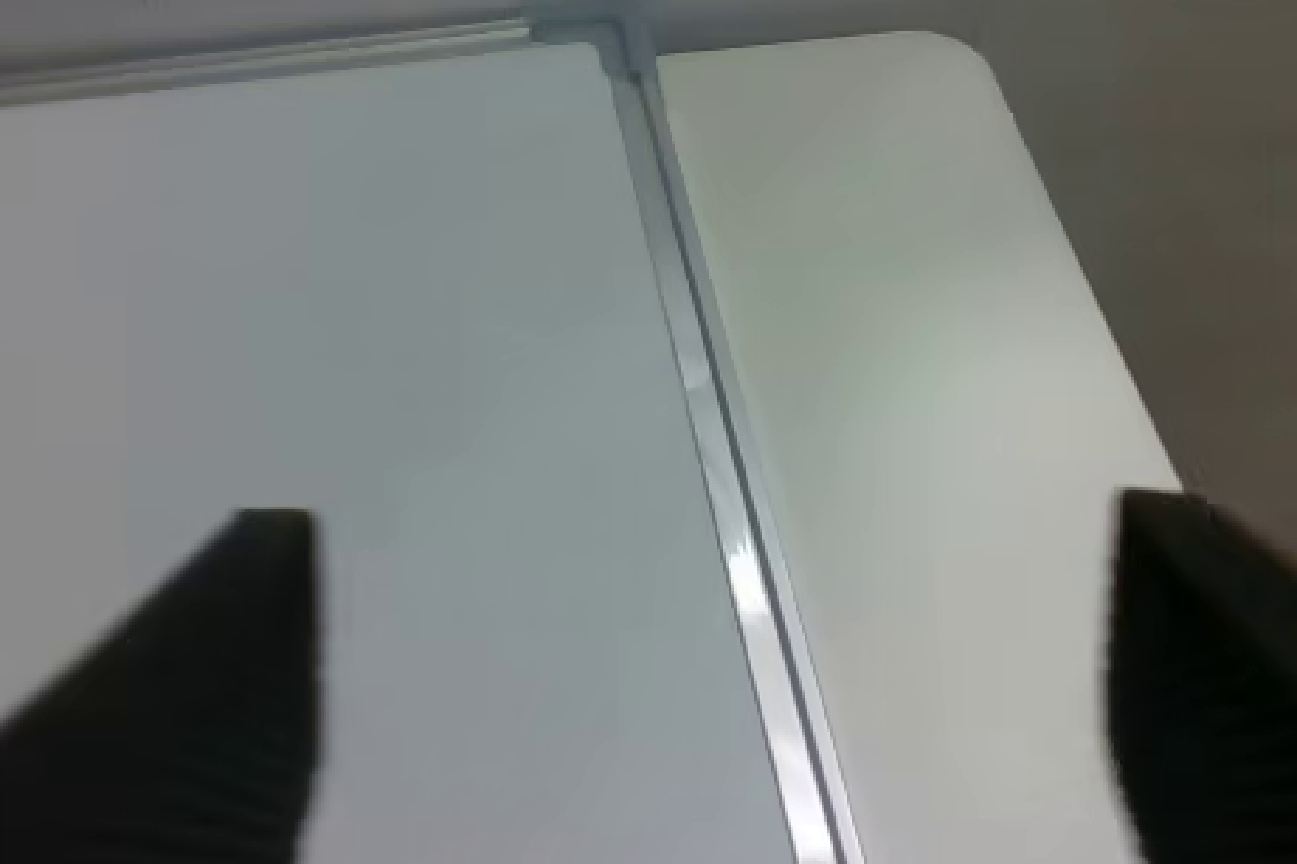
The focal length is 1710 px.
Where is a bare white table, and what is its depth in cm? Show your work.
Position in the image: (893, 291)
Edge pixels: (767, 519), (1152, 422)
Apparent size = √((1152 − 767)² + (519 − 422)²) = 397 px
Actual size ≈ 13.5 cm
Depth = focal length × actual size ÷ apparent size = 1710 × 13.5 ÷ 397 = 58.1 cm
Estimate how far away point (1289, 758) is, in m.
0.09
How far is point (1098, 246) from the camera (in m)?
0.87
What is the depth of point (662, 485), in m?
0.54
